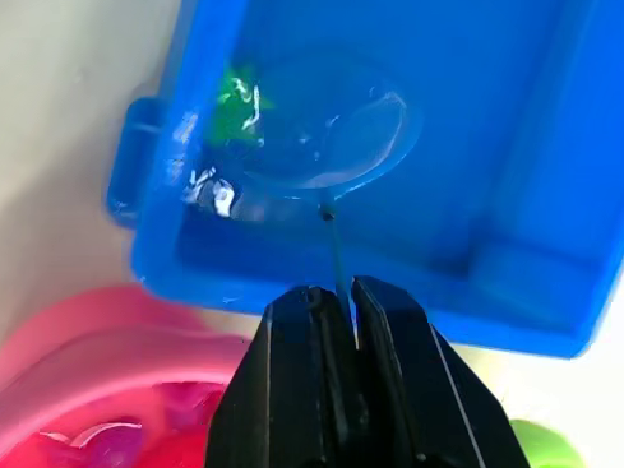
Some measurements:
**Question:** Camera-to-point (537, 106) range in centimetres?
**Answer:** 26.1cm.

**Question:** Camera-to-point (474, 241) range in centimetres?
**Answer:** 26.3cm.

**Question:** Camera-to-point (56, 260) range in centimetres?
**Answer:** 18.4cm.

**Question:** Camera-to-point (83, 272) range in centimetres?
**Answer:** 18.9cm.

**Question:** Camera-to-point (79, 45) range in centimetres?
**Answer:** 17.3cm.

